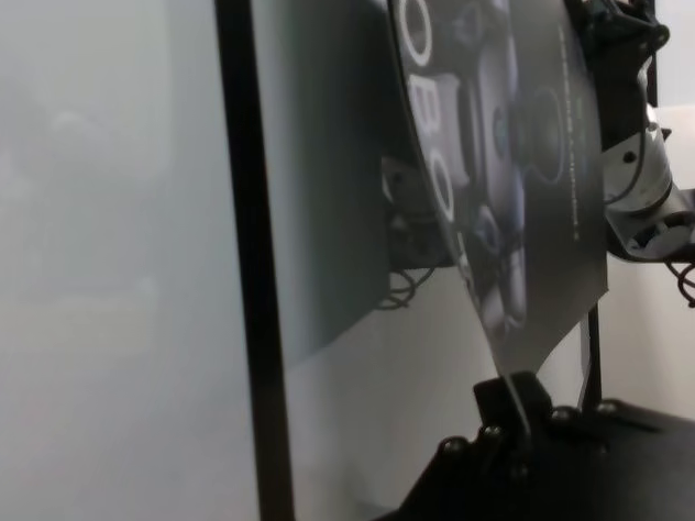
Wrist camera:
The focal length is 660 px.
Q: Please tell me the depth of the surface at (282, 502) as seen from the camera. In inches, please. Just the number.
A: 6.5
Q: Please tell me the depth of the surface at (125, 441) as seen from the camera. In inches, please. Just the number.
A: 4.6
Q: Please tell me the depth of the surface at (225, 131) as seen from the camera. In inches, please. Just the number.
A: 5.9
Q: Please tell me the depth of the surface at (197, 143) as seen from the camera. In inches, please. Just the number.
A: 5.5
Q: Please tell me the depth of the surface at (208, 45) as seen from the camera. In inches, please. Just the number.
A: 5.7
